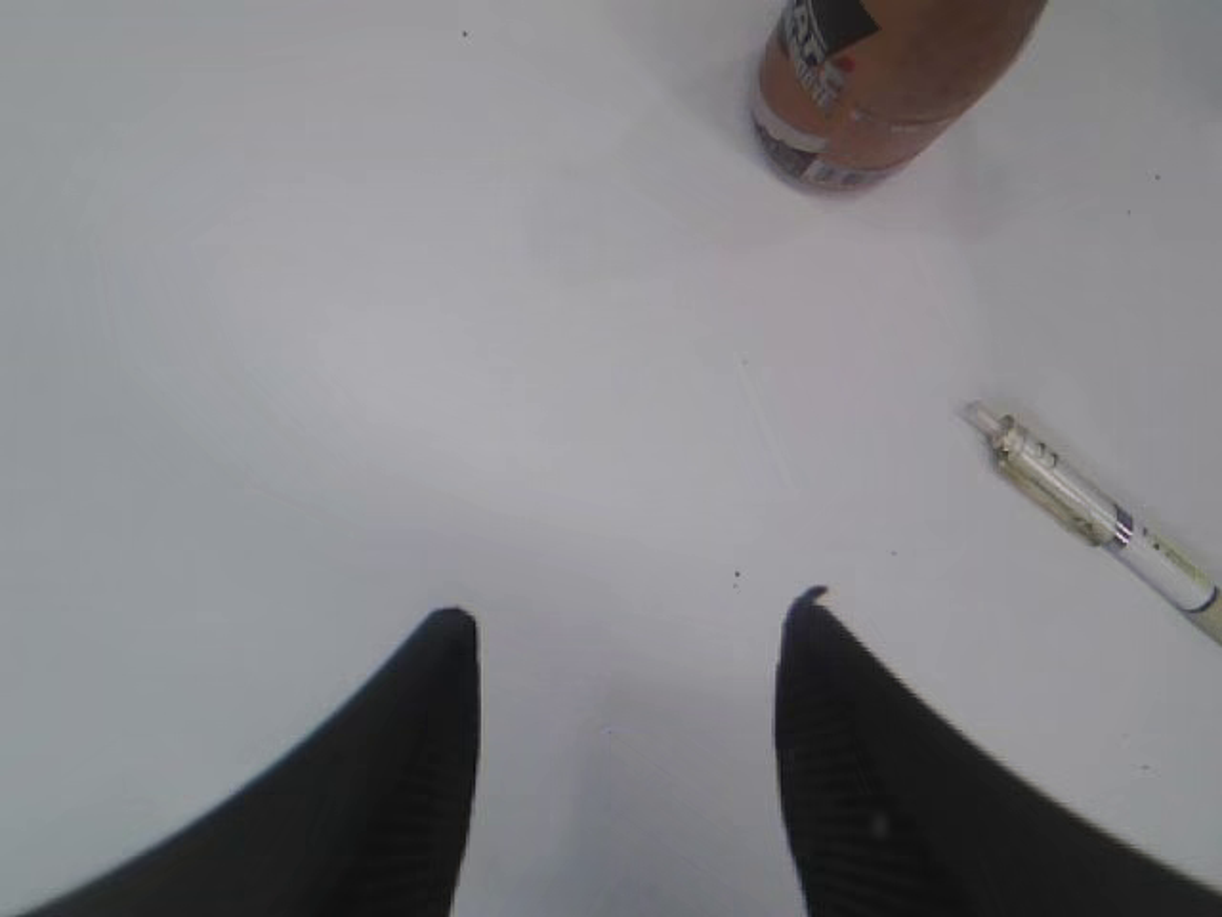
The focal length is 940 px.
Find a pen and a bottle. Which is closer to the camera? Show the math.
Pen: pixel (1024, 459), depth ≈ 29.2 cm
Bottle: pixel (863, 77), depth ≈ 23.2 cm
Comparison: 23.2 < 29.2
Closer to the camera: bottle
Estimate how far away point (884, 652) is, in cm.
29.1
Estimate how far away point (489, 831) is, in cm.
27.5
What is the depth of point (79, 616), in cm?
27.0
